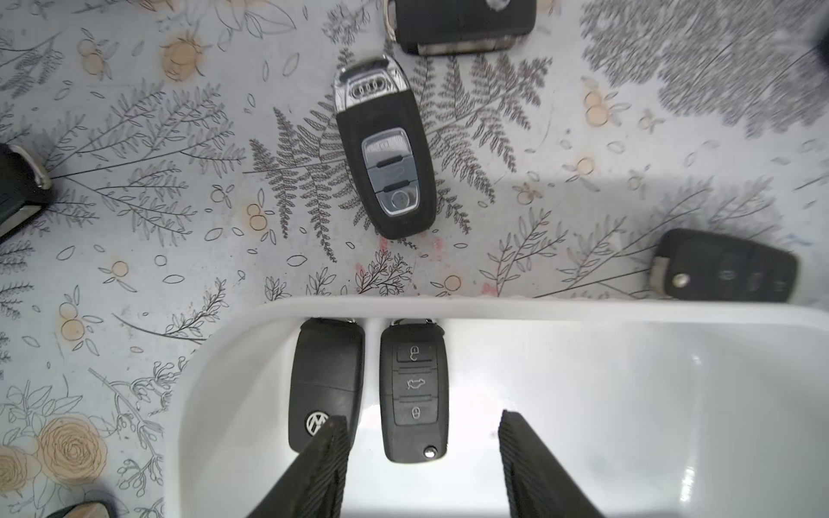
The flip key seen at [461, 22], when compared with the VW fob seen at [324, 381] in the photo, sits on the right.
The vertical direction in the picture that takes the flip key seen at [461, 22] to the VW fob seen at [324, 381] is down.
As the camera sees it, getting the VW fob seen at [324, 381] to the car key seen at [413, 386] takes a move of 4.3 cm right, 0.2 cm down and 0.1 cm back.
